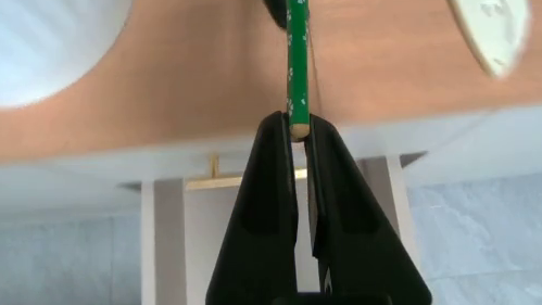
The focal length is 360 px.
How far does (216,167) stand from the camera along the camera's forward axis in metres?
0.361

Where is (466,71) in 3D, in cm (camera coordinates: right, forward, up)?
(13.5, 24.2, 5.7)

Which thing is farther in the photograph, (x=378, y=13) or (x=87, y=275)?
(x=87, y=275)

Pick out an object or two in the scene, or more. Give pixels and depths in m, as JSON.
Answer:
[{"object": "green chopstick", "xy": [298, 28], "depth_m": 0.125}]

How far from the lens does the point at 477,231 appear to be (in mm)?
941

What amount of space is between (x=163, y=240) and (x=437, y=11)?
1.435ft

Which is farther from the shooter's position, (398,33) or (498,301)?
(498,301)

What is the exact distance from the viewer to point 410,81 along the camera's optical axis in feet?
0.794

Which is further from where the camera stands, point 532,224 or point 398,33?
point 532,224

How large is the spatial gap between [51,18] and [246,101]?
122 millimetres

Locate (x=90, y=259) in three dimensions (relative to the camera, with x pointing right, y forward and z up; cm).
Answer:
(-50.4, 100.6, -30.0)

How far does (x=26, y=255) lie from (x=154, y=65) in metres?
1.042

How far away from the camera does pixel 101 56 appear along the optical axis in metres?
0.234

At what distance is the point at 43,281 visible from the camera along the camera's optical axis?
39.44 inches

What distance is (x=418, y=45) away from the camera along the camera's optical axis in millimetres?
247

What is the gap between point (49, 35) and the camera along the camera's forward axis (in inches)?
7.62

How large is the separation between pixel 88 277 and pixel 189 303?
56.1 centimetres

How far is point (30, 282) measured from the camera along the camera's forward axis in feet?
3.292
